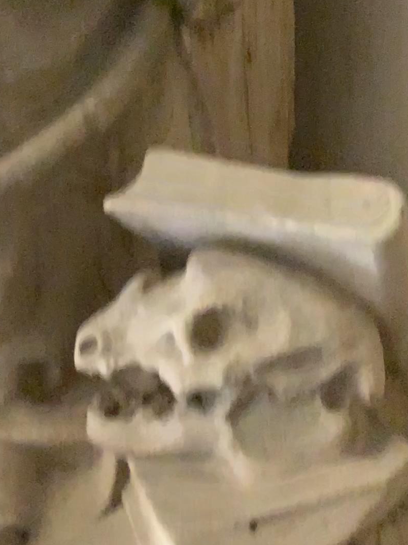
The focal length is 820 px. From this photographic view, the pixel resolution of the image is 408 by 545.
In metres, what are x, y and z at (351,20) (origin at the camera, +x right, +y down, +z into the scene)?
(0.33, -0.56, 1.81)

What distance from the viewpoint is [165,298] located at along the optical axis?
41.7 inches

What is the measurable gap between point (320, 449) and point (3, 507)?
0.46 metres

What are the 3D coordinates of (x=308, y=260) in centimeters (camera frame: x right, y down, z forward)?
(13, -2, 105)

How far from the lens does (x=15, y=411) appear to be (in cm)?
123

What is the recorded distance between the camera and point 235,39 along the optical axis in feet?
4.90

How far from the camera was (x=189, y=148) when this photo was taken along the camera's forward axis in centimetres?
141

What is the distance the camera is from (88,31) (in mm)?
1209

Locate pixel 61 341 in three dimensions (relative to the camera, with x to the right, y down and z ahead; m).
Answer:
(-0.22, 0.10, 1.25)

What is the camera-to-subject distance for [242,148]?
1.52 meters

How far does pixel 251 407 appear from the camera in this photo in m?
1.02

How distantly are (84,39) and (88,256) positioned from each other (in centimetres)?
33

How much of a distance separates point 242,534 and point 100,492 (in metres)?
0.30

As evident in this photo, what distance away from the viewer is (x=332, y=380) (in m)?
1.02

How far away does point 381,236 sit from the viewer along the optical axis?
94cm
